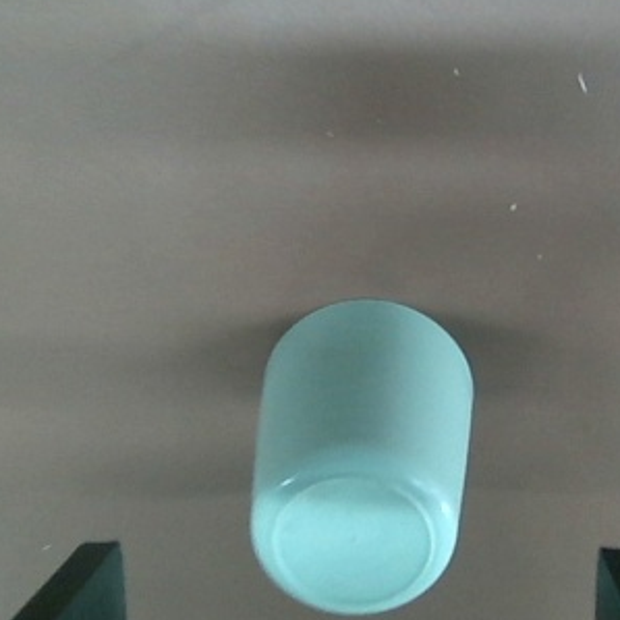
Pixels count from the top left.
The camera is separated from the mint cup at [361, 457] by 8in.
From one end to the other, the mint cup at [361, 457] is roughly 4in.
